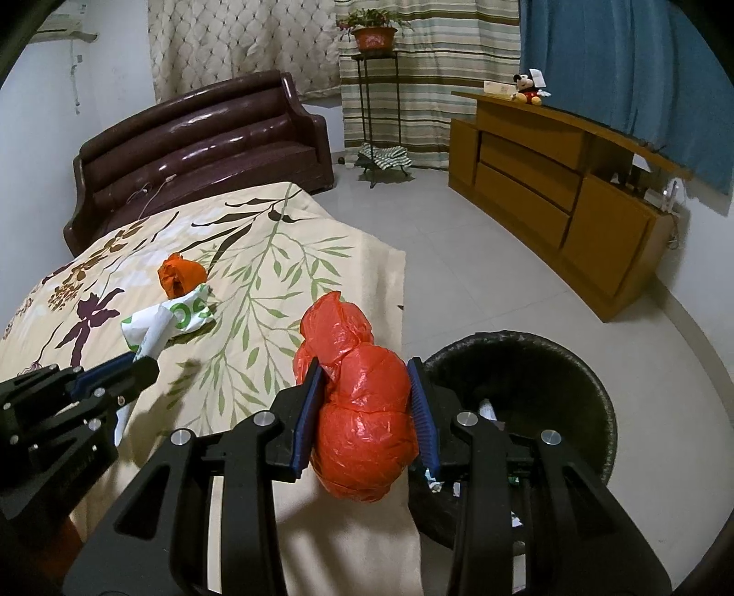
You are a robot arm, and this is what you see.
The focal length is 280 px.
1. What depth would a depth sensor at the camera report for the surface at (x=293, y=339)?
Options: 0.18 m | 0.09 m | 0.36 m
0.18 m
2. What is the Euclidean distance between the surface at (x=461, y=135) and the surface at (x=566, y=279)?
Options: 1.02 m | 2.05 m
1.02 m
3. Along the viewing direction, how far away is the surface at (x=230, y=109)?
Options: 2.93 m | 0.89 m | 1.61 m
1.61 m
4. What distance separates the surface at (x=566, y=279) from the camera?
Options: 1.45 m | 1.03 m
1.03 m
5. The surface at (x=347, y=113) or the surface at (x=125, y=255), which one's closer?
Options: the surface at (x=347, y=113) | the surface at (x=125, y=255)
the surface at (x=125, y=255)
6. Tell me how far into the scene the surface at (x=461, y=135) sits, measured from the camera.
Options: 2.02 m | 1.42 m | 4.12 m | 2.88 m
1.42 m
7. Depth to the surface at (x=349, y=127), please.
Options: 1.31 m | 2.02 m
2.02 m
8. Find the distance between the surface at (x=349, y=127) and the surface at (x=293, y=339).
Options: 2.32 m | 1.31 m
2.32 m
